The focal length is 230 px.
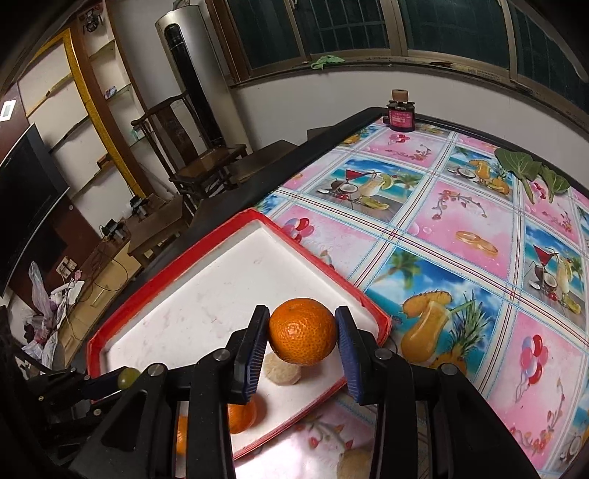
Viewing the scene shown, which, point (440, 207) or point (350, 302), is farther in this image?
point (440, 207)

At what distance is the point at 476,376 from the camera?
11.6 cm

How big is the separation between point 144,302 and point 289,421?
218 millimetres

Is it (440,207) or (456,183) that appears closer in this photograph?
(440,207)

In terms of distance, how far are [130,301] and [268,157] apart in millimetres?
1021

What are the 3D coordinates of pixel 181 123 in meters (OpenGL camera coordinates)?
(-0.884, 0.962, -1.303)

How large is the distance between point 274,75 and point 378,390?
177.8cm

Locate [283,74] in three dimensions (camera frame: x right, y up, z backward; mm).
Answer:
(-121, 1231, -1202)

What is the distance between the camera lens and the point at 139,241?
922 mm

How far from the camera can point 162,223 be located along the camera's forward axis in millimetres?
953

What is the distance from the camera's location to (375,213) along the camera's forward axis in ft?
0.83

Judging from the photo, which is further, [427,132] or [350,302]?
[427,132]

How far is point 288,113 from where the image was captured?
4.722ft

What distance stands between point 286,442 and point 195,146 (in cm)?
185.0

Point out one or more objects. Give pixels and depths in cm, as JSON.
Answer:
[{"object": "small red jar", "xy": [400, 116], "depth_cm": 36.2}, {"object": "orange", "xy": [303, 331], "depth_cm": 9.9}]

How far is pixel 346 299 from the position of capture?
18.6cm

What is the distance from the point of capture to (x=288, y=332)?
10.0 cm

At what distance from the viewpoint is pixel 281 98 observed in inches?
53.87
